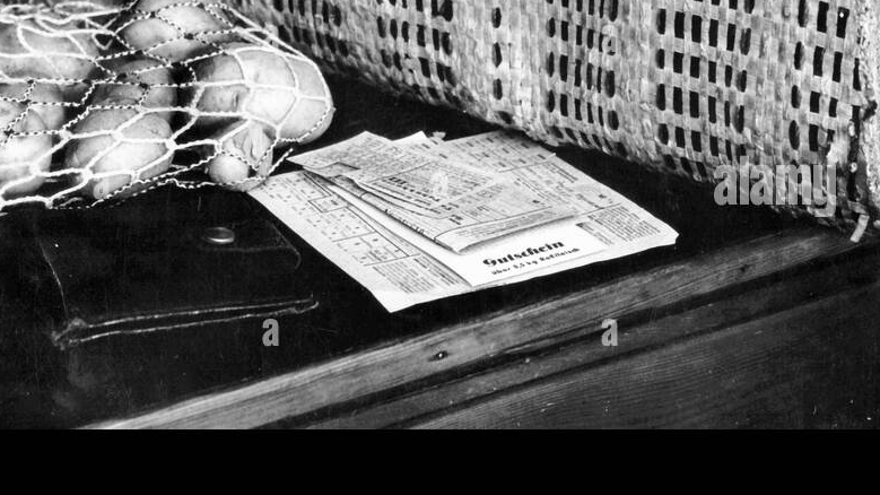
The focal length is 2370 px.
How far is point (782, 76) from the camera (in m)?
1.135
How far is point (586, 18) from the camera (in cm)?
118.2
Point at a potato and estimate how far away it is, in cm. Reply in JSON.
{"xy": [266, 90], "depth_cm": 119.2}
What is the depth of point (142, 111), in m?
1.162
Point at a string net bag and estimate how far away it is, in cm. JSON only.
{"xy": [9, 90], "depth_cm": 117.0}
